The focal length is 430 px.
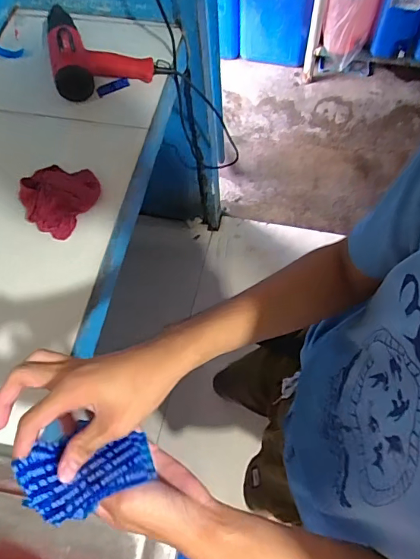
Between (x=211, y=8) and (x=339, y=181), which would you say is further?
(x=339, y=181)

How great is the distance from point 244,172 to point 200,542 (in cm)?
155.7

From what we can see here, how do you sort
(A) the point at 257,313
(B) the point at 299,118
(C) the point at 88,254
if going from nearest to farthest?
1. (A) the point at 257,313
2. (C) the point at 88,254
3. (B) the point at 299,118

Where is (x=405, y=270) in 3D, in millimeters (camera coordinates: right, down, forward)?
(147, -7, 318)

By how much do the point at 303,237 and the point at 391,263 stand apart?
47.46 inches

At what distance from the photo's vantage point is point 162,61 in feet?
2.754

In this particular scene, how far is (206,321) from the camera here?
395 millimetres

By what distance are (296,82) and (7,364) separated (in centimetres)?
172.5

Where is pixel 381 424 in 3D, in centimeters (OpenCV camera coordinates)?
(13.7, 11.6, 34.7)

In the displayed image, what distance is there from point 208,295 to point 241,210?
42.0cm

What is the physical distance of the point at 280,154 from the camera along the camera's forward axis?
179.6 centimetres

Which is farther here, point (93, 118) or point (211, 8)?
point (211, 8)

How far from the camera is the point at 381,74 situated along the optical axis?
71.34 inches

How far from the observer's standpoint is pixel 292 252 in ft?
5.012

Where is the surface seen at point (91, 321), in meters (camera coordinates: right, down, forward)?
(-0.183, 0.064, 0.682)

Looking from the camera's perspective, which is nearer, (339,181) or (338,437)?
(338,437)

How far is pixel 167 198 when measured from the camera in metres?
1.521

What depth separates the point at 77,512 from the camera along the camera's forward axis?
0.330 m

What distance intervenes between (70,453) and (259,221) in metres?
1.359

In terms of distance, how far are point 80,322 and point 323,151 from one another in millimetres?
1416

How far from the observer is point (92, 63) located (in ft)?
2.677

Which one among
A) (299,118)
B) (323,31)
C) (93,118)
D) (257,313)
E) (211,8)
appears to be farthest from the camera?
(299,118)

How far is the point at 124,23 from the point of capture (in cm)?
92.0
